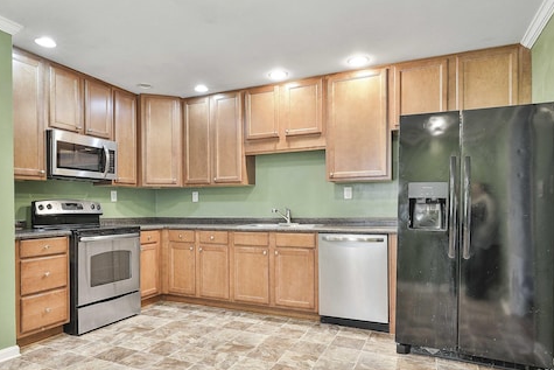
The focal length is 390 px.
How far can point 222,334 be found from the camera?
3172 millimetres

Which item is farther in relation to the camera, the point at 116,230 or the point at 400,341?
the point at 116,230

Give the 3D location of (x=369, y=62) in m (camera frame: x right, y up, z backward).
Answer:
(0.81, 1.08, -3.62)

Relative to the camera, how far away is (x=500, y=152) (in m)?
2.70

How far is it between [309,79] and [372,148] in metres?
0.95

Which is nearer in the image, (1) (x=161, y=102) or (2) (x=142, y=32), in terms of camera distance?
(2) (x=142, y=32)

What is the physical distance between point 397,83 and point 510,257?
5.74 ft

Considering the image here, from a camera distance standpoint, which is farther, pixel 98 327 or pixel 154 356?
pixel 98 327

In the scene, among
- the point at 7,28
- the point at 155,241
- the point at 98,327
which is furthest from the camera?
the point at 155,241

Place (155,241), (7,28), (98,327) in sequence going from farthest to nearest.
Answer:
(155,241) > (98,327) > (7,28)

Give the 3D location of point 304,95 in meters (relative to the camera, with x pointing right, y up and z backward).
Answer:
(0.27, 0.89, -3.99)

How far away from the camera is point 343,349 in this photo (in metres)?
2.88

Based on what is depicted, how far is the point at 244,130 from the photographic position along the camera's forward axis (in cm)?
425

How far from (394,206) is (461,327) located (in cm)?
144

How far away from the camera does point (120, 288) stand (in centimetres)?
348

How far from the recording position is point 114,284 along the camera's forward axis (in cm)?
341

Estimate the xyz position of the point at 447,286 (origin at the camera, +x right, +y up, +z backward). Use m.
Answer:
(1.17, -0.71, -2.75)

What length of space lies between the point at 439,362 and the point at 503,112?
172cm

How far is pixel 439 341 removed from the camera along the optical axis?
2.75 metres

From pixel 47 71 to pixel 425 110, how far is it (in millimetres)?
3261

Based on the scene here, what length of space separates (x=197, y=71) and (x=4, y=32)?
62.3 inches

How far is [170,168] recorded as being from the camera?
4.40m

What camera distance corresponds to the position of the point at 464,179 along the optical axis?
2741mm
